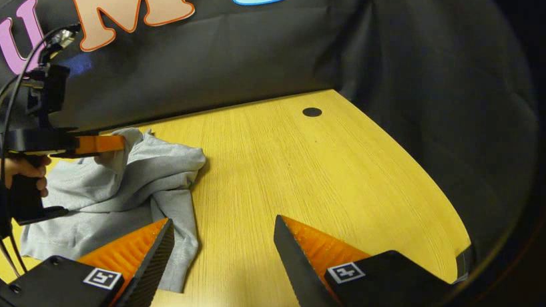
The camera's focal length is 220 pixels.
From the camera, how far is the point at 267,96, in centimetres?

Somewhere near 70.0 centimetres.

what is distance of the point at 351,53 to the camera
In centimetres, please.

Roughly 68.8 centimetres from the viewpoint.

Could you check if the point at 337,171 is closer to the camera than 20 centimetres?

No.

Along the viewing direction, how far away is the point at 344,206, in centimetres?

Around 33.6 centimetres.

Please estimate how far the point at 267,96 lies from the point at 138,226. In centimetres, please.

I get 58.1 centimetres.

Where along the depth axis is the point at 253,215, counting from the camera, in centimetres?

That's 34.0 centimetres.

